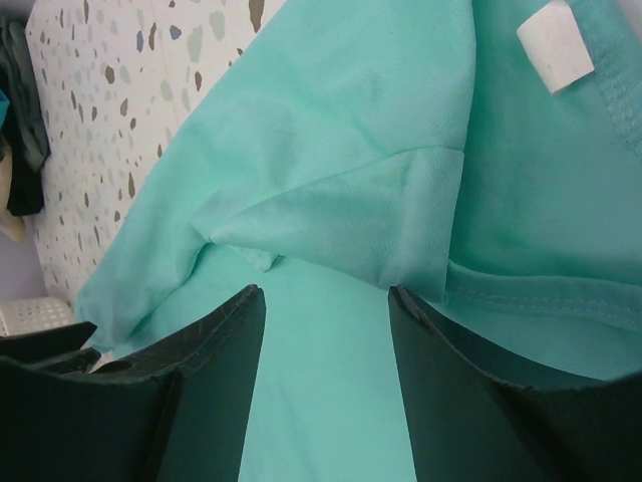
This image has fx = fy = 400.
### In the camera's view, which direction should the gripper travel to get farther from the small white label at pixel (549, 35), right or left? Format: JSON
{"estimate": "left"}

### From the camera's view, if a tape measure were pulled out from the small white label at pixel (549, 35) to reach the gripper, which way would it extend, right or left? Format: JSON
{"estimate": "left"}

